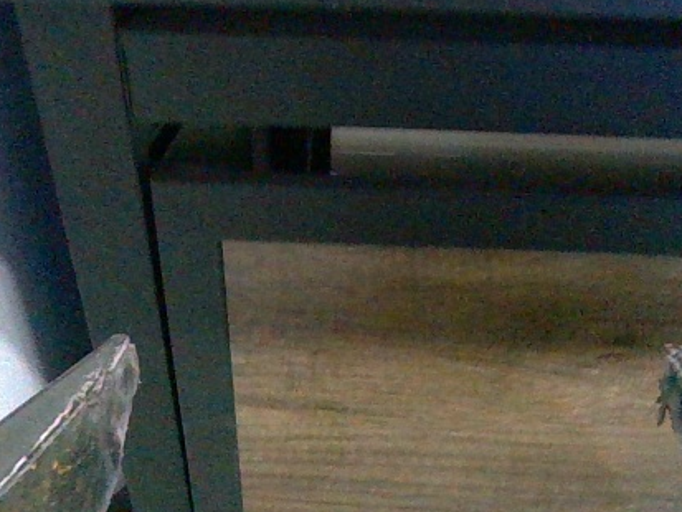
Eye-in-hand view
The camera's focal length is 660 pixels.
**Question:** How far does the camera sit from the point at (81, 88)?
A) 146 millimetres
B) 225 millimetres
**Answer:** B)

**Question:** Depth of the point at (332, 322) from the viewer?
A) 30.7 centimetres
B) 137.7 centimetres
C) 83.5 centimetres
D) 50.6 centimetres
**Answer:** A)

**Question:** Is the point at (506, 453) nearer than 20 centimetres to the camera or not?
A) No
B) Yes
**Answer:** A)

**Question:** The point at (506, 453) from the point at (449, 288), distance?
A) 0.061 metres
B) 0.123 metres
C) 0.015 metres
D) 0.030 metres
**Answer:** B)

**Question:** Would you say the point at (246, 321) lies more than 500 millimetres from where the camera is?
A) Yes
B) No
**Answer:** B)

